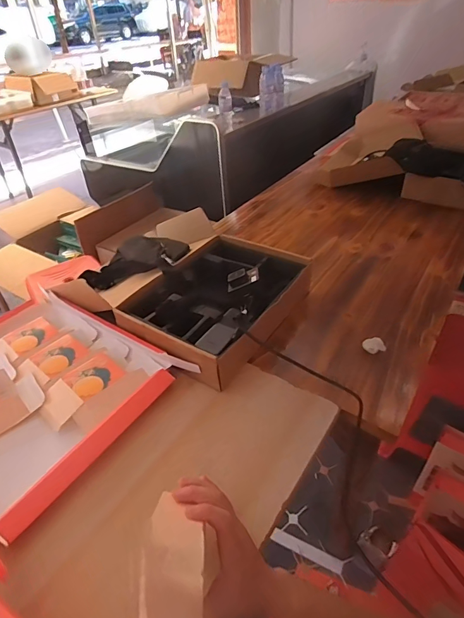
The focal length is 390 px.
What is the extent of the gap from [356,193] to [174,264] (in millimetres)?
817

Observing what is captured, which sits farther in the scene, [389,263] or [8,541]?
[389,263]

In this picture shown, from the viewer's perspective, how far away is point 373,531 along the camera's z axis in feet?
3.554

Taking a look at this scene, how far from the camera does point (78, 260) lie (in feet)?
5.218

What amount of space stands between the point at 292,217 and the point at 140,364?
70.4 centimetres

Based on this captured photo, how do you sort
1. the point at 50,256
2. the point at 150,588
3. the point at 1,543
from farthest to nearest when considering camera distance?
1. the point at 50,256
2. the point at 1,543
3. the point at 150,588

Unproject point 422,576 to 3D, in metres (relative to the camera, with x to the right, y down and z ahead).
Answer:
(0.381, 0.536, 0.776)

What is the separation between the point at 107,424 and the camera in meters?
0.609

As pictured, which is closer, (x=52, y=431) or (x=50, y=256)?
(x=52, y=431)

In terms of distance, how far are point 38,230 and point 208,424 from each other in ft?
7.079

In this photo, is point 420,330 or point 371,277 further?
point 371,277

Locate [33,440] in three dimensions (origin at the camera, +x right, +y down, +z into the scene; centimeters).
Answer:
(-32.2, 21.4, 63.0)

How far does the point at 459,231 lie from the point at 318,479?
0.906 metres

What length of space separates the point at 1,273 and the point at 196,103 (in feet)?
4.727

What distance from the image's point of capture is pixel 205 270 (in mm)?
872

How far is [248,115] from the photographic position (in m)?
2.450

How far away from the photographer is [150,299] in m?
0.815

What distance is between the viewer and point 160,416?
0.650 meters

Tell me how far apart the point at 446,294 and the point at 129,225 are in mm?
1724

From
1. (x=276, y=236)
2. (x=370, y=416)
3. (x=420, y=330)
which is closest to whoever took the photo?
(x=370, y=416)

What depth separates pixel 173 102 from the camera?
217.4 centimetres

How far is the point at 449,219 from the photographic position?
3.939 feet

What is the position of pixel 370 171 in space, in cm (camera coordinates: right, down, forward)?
(47.8, -47.6, 134.4)
